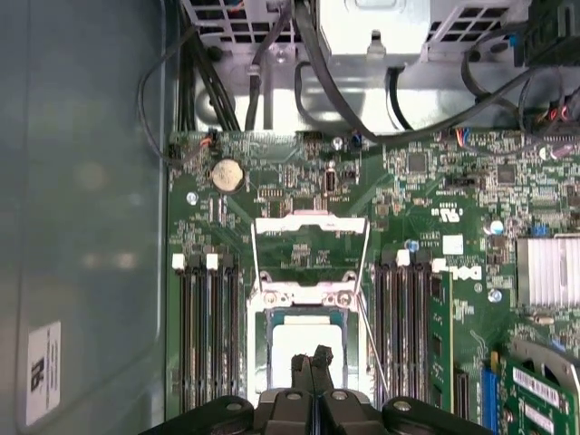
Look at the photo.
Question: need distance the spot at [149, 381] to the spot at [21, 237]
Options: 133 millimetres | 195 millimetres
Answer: 133 millimetres

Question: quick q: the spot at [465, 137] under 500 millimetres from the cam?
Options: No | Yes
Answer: Yes

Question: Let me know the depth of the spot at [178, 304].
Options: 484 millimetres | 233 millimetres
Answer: 233 millimetres

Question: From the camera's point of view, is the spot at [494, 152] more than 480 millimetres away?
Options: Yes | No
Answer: No

